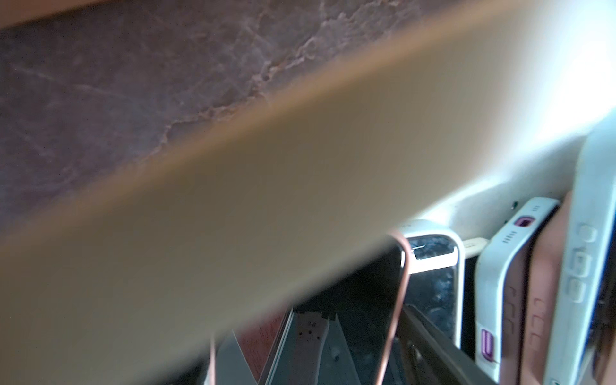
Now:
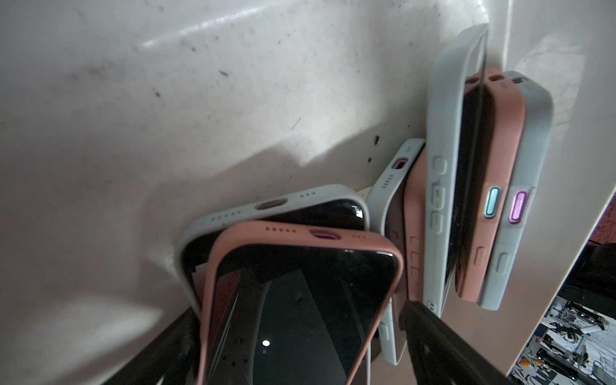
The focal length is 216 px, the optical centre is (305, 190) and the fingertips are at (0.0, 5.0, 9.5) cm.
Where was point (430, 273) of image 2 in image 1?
[559, 345]
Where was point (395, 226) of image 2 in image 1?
[513, 282]
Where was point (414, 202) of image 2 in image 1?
[545, 263]
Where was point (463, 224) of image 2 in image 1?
[609, 302]
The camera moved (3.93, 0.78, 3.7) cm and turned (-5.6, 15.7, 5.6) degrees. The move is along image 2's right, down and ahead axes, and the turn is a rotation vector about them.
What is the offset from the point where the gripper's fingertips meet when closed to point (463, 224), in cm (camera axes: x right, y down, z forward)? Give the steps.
Match in image 1: (609, 302)
Lens distortion: small
Corrected for the turn = (609, 302) rotated by (5.6, -15.7, -5.6) degrees = (479, 233)
Disparity in x = 479 - 463 = 16 px
Pixels from centre = 479 - 305 = 174 px
Depth = (focal length * move right - pixels from centre * move ahead) / disparity = (216 * 3.93 - 174 * 3.7) / 16 = (848.88 - 643.8) / 16 = 205.08 / 16 = 12.8 cm
Right of the camera: about 9.4 cm
Down from the camera: about 1.8 cm
From the fingertips = (right, down, depth) - fingertips = (9.4, 1.8, 12.8) - (0.0, 5.0, 9.5) = (9.4, -3.2, 3.3) cm
Would the fingertips close on that exact spot? no
